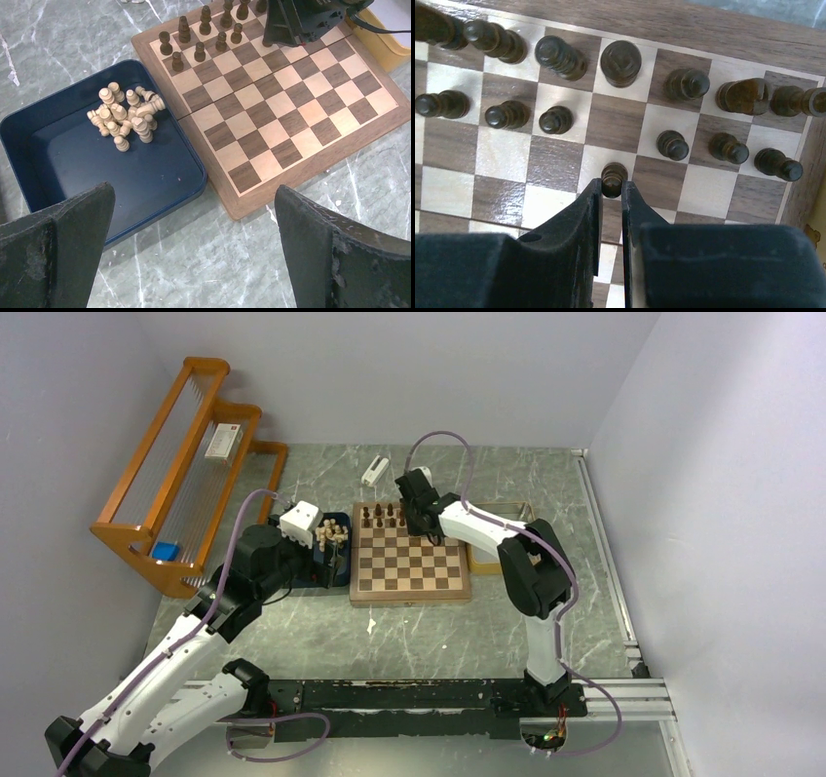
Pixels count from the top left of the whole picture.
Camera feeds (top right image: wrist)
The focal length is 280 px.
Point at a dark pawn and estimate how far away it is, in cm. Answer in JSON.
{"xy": [613, 175], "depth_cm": 15.3}
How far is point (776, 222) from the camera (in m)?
0.170
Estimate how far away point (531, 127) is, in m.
0.159
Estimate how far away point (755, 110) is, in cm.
12.2
